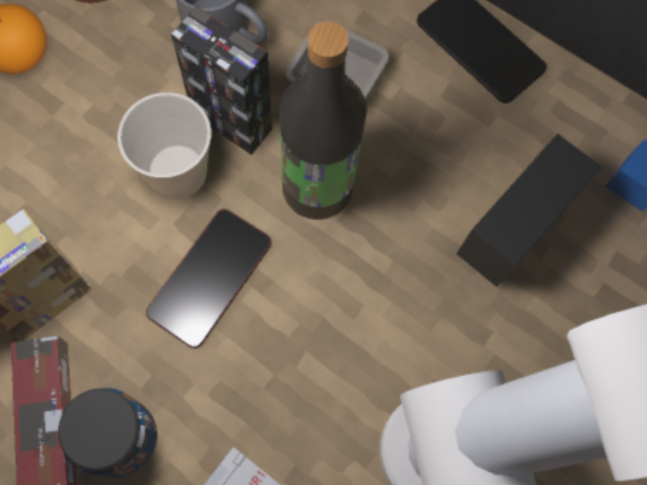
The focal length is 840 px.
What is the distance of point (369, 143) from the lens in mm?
926

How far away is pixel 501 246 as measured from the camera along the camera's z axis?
808 millimetres

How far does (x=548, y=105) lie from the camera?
0.947 metres

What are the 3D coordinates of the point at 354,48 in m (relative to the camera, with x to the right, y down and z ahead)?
(0.034, -0.218, 0.947)

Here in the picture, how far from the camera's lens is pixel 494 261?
83.3cm

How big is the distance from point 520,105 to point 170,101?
386mm

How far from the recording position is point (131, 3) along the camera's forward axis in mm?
971

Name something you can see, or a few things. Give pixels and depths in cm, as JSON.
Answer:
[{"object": "jar", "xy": [107, 433], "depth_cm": 72.8}, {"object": "block", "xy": [527, 209], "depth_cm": 82.0}, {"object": "box", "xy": [41, 453], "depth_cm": 77.9}]

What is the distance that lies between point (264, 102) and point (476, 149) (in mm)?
243

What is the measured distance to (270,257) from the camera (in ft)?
2.898

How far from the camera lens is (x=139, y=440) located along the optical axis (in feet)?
2.442

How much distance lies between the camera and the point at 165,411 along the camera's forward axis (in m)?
0.832

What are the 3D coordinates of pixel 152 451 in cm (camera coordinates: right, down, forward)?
(-16.4, 20.1, 80.7)

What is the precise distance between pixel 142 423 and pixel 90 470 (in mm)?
60
